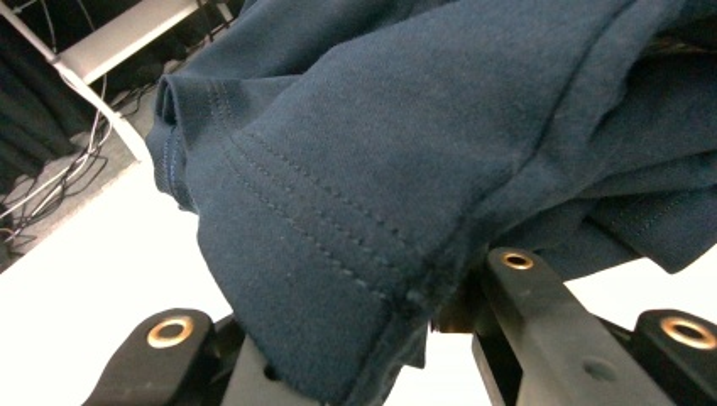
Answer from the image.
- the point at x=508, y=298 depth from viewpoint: 69 millimetres
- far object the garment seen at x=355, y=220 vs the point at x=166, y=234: The point at x=166, y=234
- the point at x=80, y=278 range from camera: 363 millimetres
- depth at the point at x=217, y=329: 70 millimetres
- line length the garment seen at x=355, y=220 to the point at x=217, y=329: 35 millimetres
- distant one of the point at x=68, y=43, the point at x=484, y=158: The point at x=68, y=43
